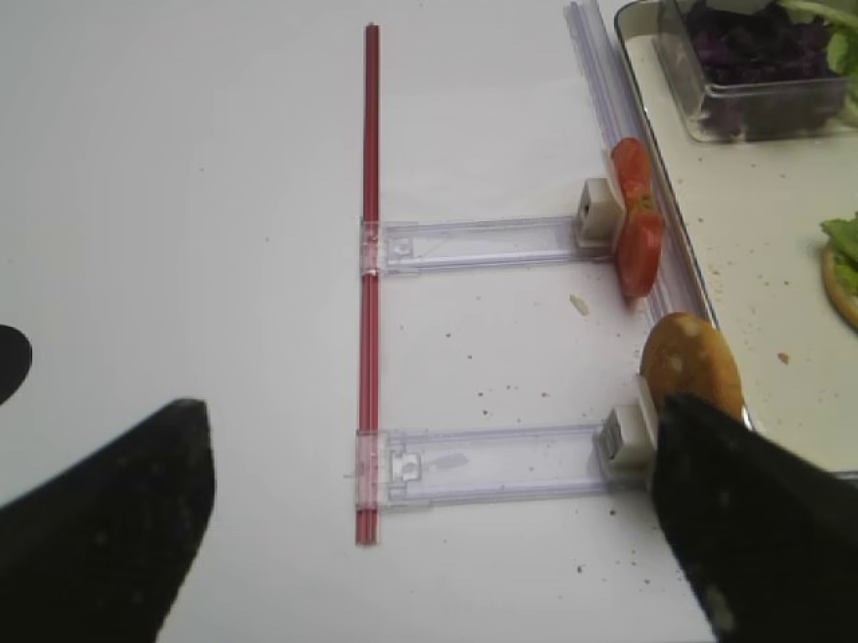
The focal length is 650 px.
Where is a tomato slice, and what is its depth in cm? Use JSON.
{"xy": [638, 248], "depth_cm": 34.9}
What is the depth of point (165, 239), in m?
0.421
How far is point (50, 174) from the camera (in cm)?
45.6
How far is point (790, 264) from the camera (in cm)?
38.8
